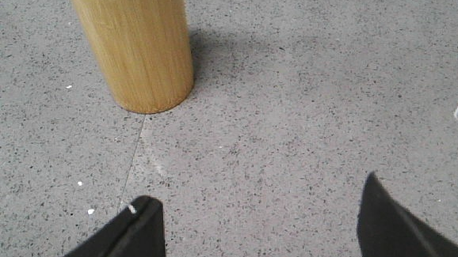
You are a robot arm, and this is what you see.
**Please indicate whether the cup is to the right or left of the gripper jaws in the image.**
left

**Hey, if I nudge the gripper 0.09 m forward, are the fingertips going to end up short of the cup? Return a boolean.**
true

